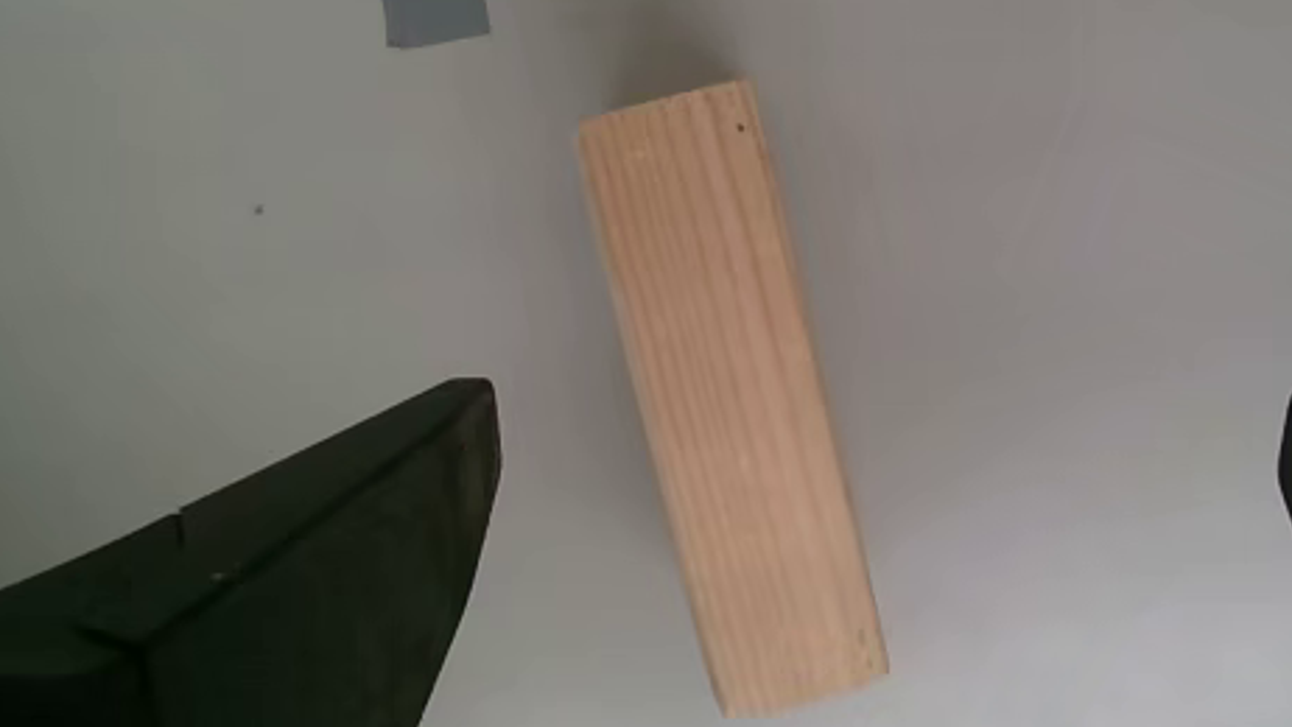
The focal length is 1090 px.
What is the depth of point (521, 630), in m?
0.271
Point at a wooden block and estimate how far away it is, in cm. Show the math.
Location: (678, 171)
Edge pixels: (660, 102), (805, 700)
Apparent size = √((805 - 660)² + (700 - 102)²) = 615 px
Real size ≈ 11.8 cm
Distance = focal length · real size / apparent size = 1090 · 11.8 / 615 = 20.9 cm
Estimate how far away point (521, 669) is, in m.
0.273
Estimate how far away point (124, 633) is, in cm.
5.8
